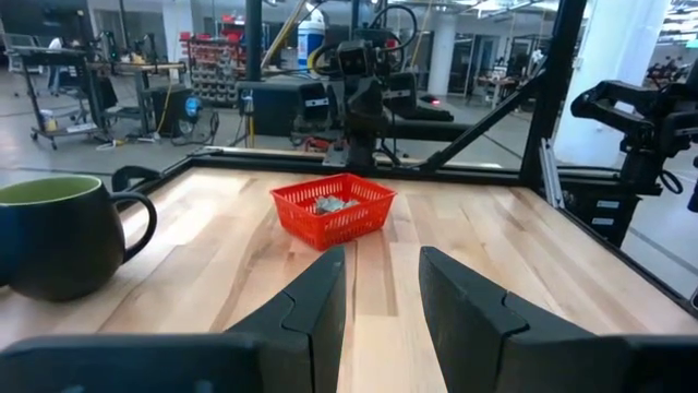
Q1. Is the surface at (x=103, y=70) located more distant from the camera compared to the surface at (x=558, y=98)? (Y/N)
A1. Y

Q2. Is the surface at (x=166, y=215) located more distant from the camera compared to the surface at (x=21, y=72)? (Y/N)
A2. N

Q3. Is the surface at (x=55, y=135) located more distant from the camera compared to the surface at (x=278, y=207)? (Y/N)
A3. Y

Q4. Depth estimate for the surface at (x=143, y=155), please.
A4. The depth is 9.9 ft.

Q5. Can you estimate how far the surface at (x=143, y=155) is from the surface at (x=55, y=135)?
A5. roughly 3.0 ft

Q6. Now find how far the surface at (x=558, y=98) is from the surface at (x=166, y=215).
A6. About 2.3 ft, straight-line.

Q7. Measure the straight-line distance from the surface at (x=103, y=70) to the surface at (x=21, y=72).
A7. Roughly 1.9 ft in a straight line.

